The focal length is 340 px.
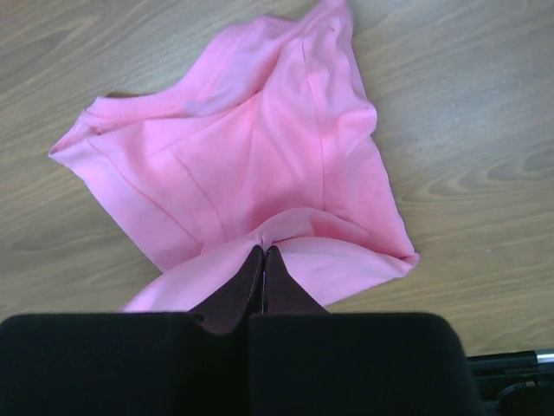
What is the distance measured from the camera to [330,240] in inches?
10.42

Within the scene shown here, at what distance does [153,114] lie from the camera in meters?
0.266

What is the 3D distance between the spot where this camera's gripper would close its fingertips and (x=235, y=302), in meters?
0.063

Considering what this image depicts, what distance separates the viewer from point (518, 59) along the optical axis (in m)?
0.212

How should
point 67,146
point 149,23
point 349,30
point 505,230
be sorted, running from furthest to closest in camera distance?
1. point 67,146
2. point 505,230
3. point 149,23
4. point 349,30

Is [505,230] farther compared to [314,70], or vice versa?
[505,230]

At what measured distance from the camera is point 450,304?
0.308 m

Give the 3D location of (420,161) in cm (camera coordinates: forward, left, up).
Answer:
(25.3, -10.5, 3.6)

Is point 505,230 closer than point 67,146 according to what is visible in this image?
Yes

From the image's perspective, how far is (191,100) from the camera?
0.837ft

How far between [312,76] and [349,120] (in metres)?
0.039

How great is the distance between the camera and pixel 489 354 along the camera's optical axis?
32.8 centimetres

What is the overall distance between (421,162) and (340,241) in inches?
3.34

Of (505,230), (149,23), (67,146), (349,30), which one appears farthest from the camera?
(67,146)

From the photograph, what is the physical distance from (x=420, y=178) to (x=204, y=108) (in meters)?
0.172

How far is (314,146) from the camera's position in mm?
252

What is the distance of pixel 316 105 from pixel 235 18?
81 millimetres

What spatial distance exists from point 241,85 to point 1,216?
0.307 meters

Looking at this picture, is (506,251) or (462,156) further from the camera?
(506,251)

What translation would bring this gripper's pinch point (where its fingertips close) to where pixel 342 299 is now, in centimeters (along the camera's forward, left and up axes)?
(17.7, -6.6, -6.6)

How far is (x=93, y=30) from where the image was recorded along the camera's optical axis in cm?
25.1

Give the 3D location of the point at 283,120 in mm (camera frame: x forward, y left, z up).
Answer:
(245, -3, 65)

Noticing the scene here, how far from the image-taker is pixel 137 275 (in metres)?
0.361

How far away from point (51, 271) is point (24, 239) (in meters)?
0.045

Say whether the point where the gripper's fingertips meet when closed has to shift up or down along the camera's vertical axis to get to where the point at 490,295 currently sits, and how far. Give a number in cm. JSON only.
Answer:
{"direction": "down", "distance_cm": 5.6}

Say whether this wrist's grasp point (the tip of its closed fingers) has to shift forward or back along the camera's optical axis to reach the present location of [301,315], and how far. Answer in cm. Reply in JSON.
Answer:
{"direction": "back", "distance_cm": 11.4}

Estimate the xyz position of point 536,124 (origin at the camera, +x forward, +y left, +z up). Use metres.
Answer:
(0.228, -0.174, 0.058)
